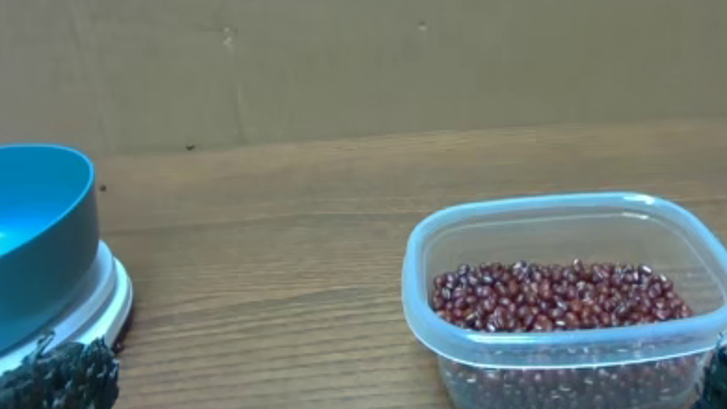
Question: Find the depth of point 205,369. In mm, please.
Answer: 366

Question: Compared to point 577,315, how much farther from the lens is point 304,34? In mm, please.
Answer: 282

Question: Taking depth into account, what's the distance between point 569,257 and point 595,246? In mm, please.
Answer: 16

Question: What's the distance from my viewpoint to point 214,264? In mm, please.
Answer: 456

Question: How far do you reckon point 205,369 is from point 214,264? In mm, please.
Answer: 105

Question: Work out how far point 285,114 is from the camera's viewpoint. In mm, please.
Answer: 629

